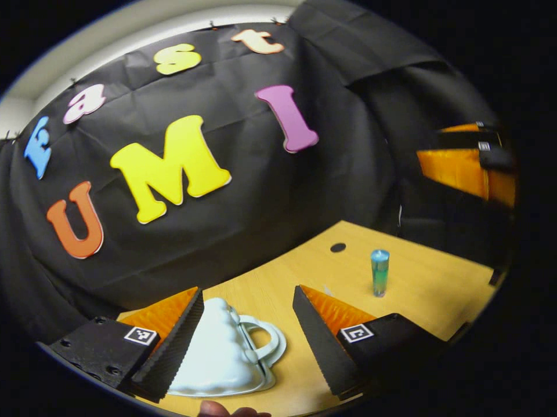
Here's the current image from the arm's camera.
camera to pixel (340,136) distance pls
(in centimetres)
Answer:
Its depth is about 67.8 centimetres.
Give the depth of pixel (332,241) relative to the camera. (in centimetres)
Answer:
About 56.3 centimetres from the camera.
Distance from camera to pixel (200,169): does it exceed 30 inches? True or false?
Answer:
false
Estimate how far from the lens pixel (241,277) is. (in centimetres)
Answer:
The depth is 54.4 centimetres.
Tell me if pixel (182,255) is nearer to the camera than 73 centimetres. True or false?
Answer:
true
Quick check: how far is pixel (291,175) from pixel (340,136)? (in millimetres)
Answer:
roughly 277 millimetres
